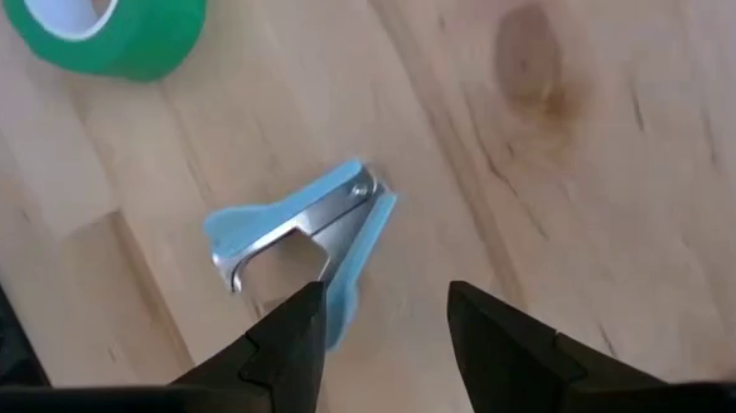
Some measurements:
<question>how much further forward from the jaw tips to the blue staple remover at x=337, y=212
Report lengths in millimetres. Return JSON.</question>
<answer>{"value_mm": 22}</answer>
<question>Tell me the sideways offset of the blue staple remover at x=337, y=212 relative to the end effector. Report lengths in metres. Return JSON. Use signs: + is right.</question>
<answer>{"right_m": -0.016}</answer>
